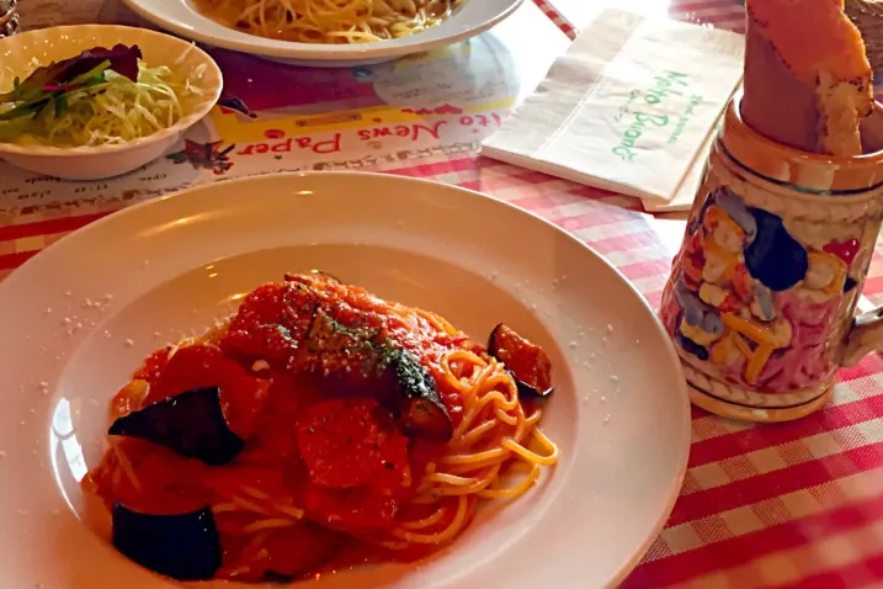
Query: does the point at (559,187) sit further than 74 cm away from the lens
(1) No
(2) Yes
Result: (1)
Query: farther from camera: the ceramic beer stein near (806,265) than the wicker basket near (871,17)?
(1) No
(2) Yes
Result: (1)
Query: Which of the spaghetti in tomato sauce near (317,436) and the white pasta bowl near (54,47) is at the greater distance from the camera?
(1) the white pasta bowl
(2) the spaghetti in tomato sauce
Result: (1)
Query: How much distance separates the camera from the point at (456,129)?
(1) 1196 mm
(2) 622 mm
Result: (2)
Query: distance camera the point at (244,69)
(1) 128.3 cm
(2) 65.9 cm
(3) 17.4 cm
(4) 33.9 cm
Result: (2)
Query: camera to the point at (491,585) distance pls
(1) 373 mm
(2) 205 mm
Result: (1)
